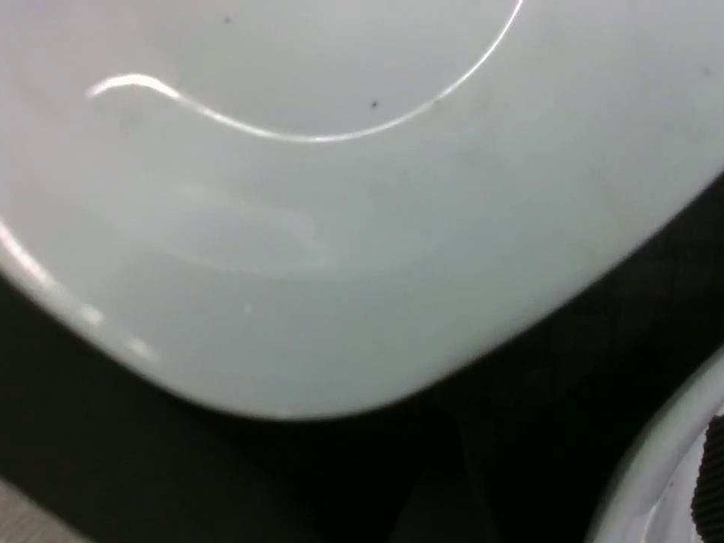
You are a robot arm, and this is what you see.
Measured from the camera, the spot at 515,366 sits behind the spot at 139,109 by 2.9 cm.
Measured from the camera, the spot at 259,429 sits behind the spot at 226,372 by 2.2 cm.
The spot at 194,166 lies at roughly 10.1 cm from the camera.
